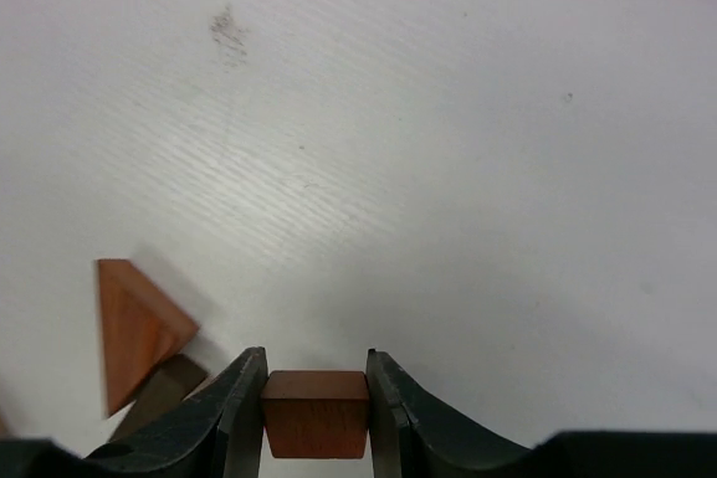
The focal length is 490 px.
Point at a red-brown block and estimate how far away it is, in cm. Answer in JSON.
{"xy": [316, 416], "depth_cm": 12.9}
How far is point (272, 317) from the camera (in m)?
0.221
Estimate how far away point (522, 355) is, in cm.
21.9
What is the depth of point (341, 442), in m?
0.137
